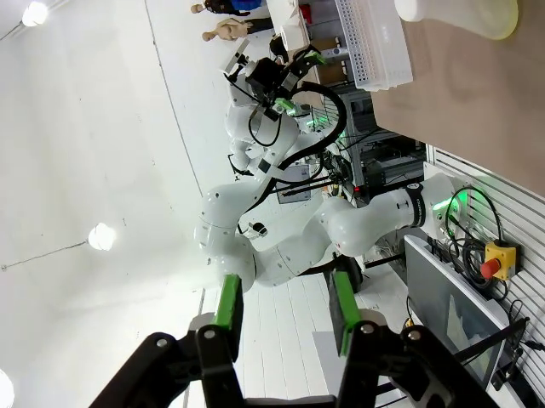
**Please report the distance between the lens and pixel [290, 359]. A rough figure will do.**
2.4 m

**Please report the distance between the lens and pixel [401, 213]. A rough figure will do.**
0.8 m

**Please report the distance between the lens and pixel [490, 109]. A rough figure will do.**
0.4 m

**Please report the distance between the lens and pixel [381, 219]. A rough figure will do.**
0.8 m

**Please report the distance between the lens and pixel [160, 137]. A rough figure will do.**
4.7 m

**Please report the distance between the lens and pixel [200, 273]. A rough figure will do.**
4.0 m

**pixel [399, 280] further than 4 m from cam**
no

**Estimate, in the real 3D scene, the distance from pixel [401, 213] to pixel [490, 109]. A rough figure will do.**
0.4 m

